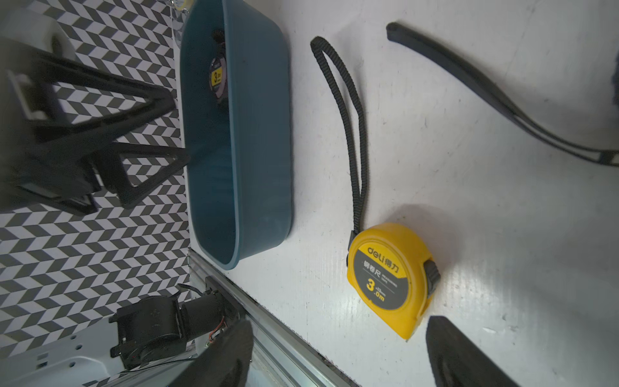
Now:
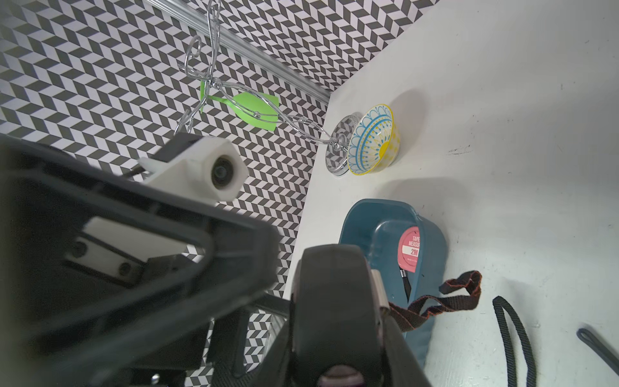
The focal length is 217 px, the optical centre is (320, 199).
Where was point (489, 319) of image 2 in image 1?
[327, 92]
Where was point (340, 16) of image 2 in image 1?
out of view
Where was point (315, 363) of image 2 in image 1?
moved
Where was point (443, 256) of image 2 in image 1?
[280, 49]
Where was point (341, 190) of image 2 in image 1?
hidden
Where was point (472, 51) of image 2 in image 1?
out of view
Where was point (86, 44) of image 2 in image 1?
out of view
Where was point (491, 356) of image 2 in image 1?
[333, 130]
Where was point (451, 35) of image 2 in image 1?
out of view
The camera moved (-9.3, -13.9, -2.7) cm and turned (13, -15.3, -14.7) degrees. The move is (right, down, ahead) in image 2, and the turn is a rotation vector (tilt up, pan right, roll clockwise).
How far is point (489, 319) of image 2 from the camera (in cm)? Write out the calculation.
Same point in image 1: (327, 92)
Lens distortion: small, but non-square pixels can throw off triangulation
Depth by eye ≈ 20.9 cm
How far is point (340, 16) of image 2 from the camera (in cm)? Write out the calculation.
Same point in image 1: out of view, so can't triangulate
Depth by eye ≈ 45.7 cm
